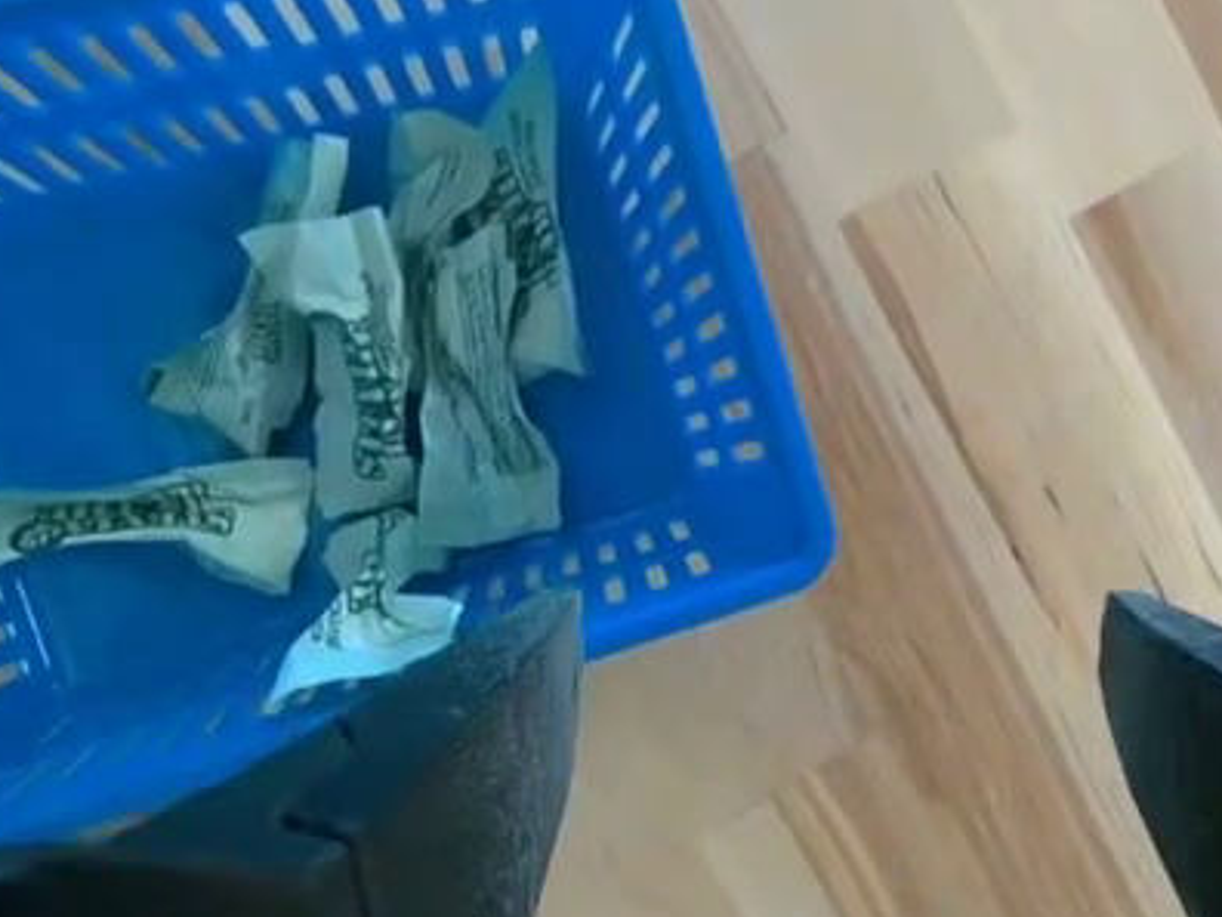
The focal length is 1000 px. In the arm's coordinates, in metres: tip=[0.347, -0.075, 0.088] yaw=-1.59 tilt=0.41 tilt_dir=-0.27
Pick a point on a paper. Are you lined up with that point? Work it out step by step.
Paper: at (226, 510)
Spot straight below the gripper: (799, 592)
Offset right in the picture ~ -0.097 m
Offset up in the picture ~ 0.011 m
Picture right, in the arm's axes = (cos(yaw), sin(yaw)) = (cos(-1.59), sin(-1.59)) = (-0.019, -1.000)
Picture up, in the arm's axes = (-sin(yaw), cos(yaw)) = (1.000, -0.019)
Move = offset right * picture right + offset up * picture up = -0.097 * (-0.019, -1.000) + 0.011 * (1.000, -0.019) = (0.013, 0.097) m
Target = tip + move = (0.347, -0.075) + (0.013, 0.097) = (0.360, 0.022) m
Distance to move = sqrt(0.013**2 + 0.097**2) = 0.098 m
Lined up (within 0.02 m)? 0.098 >= 0.02, so no
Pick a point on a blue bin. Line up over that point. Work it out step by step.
Blue bin: at (26, 118)
Spot straight below the gripper: (799, 592)
Offset right in the picture ~ -0.120 m
Offset up in the picture ~ 0.073 m
Picture right, in the arm's axes = (cos(yaw), sin(yaw)) = (cos(-1.59), sin(-1.59)) = (-0.019, -1.000)
Picture up, in the arm's axes = (-sin(yaw), cos(yaw)) = (1.000, -0.019)
Move = offset right * picture right + offset up * picture up = -0.120 * (-0.019, -1.000) + 0.073 * (1.000, -0.019) = (0.075, 0.119) m
Target = tip + move = (0.347, -0.075) + (0.075, 0.119) = (0.422, 0.044) m
Distance to move = sqrt(0.075**2 + 0.119**2) = 0.141 m
Lined up to begin with (within 0.02 m)? 0.141 >= 0.02, so no
